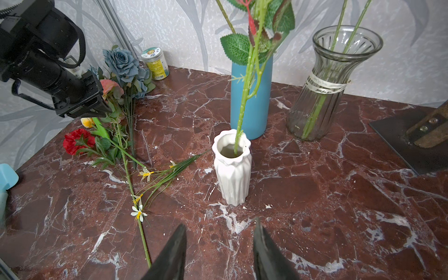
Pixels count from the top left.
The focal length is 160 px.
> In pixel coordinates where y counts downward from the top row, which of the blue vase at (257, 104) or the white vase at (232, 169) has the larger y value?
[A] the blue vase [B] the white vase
B
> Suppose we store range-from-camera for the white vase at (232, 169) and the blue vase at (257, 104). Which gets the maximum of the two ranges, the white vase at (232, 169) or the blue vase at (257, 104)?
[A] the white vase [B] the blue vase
B
